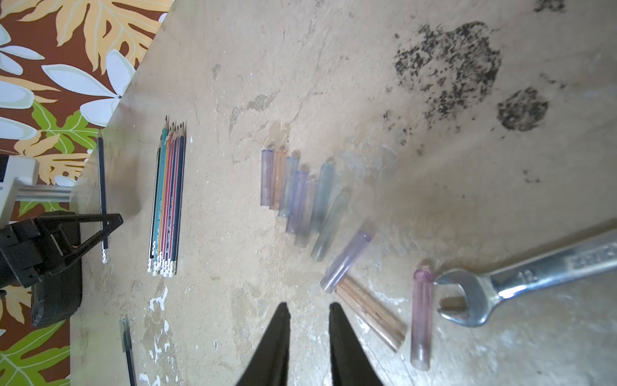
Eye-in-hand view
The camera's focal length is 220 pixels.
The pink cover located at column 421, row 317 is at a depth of 124 mm.
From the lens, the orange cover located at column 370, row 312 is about 140 mm away.
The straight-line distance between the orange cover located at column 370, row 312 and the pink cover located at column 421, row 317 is 30 mm.
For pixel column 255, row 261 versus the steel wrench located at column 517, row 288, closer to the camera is the steel wrench located at column 517, row 288.
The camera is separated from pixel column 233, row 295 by 216 mm.
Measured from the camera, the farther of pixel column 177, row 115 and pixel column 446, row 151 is pixel column 177, row 115.
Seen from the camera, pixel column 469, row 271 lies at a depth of 113 mm.
